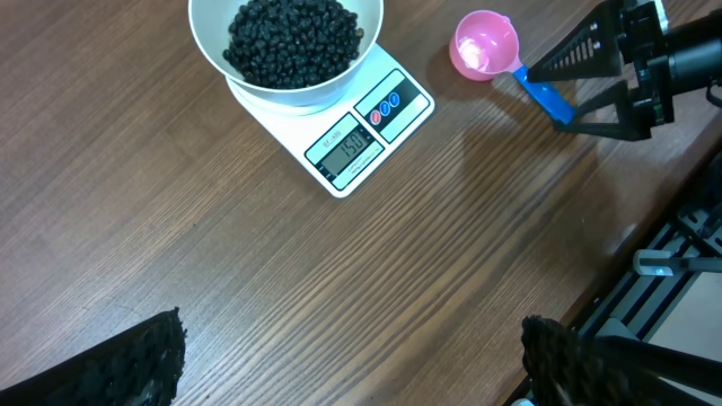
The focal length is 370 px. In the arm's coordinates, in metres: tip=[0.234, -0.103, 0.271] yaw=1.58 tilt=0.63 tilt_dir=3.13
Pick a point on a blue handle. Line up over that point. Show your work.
Blue handle: pixel (543, 91)
Going straight down, the gripper lands at: (355, 285)
Gap right in the image ≈ 0.202 m
Gap up in the image ≈ 0.208 m
Image right, in the arm's axes = (cos(yaw), sin(yaw)) = (cos(1.58), sin(1.58)) = (-0.009, 1.000)
Image up, in the arm's axes = (-sin(yaw), cos(yaw)) = (-1.000, -0.009)
Move = gap right × image right + gap up × image up = 0.202 × (-0.009, 1.000) + 0.208 × (-1.000, -0.009) = (-0.210, 0.200) m
Goal = tip + move = (0.234, -0.103) + (-0.210, 0.200) = (0.024, 0.097) m
Length of the move = √((-0.210)² + 0.200²) = 0.290 m
Lined up already (within 0.02 m)? 0.290 ≥ 0.02, so no
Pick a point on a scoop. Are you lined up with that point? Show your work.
Scoop: pixel (485, 41)
Going straight down, the gripper lands at: (355, 285)
Gap right in the image ≈ 0.144 m
Gap up in the image ≈ 0.272 m
Image right, in the arm's axes = (cos(yaw), sin(yaw)) = (cos(1.58), sin(1.58)) = (-0.009, 1.000)
Image up, in the arm's axes = (-sin(yaw), cos(yaw)) = (-1.000, -0.009)
Move = gap right × image right + gap up × image up = 0.144 × (-0.009, 1.000) + 0.272 × (-1.000, -0.009) = (-0.273, 0.142) m
Goal = tip + move = (0.234, -0.103) + (-0.273, 0.142) = (-0.039, 0.039) m
Length of the move = √((-0.273)² + 0.142²) = 0.308 m
Lined up (within 0.02 m)? 0.308 ≥ 0.02, so no
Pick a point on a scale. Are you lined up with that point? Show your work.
Scale: pixel (342, 139)
Going straight down, the gripper lands at: (355, 285)
Gap right in the image ≈ -0.016 m
Gap up in the image ≈ 0.149 m
Image right, in the arm's axes = (cos(yaw), sin(yaw)) = (cos(1.58), sin(1.58)) = (-0.009, 1.000)
Image up, in the arm's axes = (-sin(yaw), cos(yaw)) = (-1.000, -0.009)
Move = gap right × image right + gap up × image up = -0.016 × (-0.009, 1.000) + 0.149 × (-1.000, -0.009) = (-0.149, -0.017) m
Goal = tip + move = (0.234, -0.103) + (-0.149, -0.017) = (0.085, -0.120) m
Length of the move = √((-0.149)² + (-0.017)²) = 0.150 m
Lined up (within 0.02 m)? 0.150 ≥ 0.02, so no
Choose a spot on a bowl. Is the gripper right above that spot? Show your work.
Bowl: pixel (217, 18)
Going straight down, the gripper lands at: (355, 285)
Gap right in the image ≈ -0.135 m
Gap up in the image ≈ 0.248 m
Image right, in the arm's axes = (cos(yaw), sin(yaw)) = (cos(1.58), sin(1.58)) = (-0.009, 1.000)
Image up, in the arm's axes = (-sin(yaw), cos(yaw)) = (-1.000, -0.009)
Move = gap right × image right + gap up × image up = -0.135 × (-0.009, 1.000) + 0.248 × (-1.000, -0.009) = (-0.247, -0.137) m
Goal = tip + move = (0.234, -0.103) + (-0.247, -0.137) = (-0.013, -0.240) m
Length of the move = √((-0.247)² + (-0.137)²) = 0.282 m
Lined up (within 0.02 m)? 0.282 ≥ 0.02, so no
